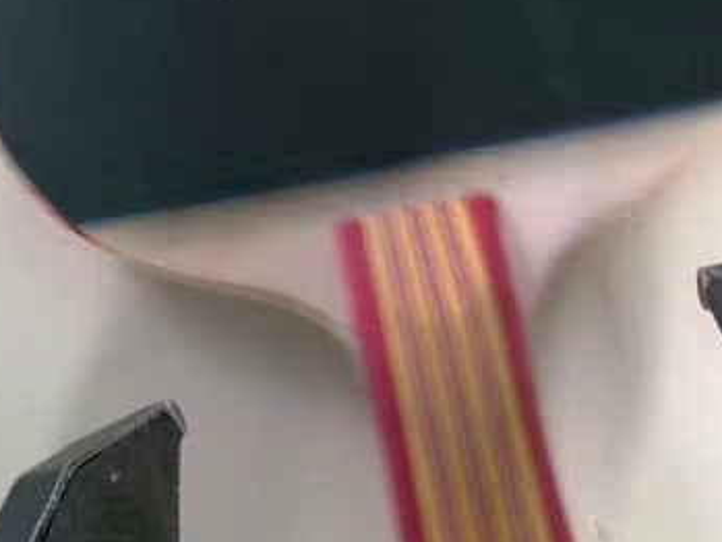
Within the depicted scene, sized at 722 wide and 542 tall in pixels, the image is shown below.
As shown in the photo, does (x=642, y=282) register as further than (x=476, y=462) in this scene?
Yes

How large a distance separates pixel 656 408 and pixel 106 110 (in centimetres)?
10.5

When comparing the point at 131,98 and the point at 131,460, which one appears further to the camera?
the point at 131,98

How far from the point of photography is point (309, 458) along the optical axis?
128 millimetres

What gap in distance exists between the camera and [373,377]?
0.11 meters

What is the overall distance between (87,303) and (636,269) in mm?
94

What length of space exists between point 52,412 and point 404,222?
0.06 metres

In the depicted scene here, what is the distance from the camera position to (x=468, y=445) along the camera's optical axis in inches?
4.24

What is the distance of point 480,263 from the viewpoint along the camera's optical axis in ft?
0.38

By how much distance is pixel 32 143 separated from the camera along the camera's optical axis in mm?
135

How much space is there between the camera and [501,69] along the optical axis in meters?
0.13

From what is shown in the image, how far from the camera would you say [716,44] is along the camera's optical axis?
14.6cm

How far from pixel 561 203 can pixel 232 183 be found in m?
0.05

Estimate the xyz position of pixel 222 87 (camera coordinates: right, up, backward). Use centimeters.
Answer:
(-2.3, 3.1, -14.0)

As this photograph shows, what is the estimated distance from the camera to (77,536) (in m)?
0.07

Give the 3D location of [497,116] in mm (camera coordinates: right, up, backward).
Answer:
(22, 24, -130)

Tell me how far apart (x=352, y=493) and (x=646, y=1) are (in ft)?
0.33

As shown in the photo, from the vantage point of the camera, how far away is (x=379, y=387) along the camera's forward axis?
0.368 ft

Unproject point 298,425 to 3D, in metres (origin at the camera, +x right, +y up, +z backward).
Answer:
(-0.010, -0.025, -0.130)
